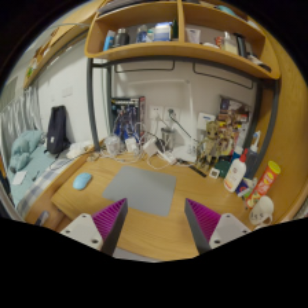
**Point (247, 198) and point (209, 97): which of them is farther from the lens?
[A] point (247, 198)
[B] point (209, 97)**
B

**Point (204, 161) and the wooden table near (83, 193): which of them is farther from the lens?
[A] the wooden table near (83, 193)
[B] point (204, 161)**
B

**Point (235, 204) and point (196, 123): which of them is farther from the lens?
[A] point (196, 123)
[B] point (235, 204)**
A

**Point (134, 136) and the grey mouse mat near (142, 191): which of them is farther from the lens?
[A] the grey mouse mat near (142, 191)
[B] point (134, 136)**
B

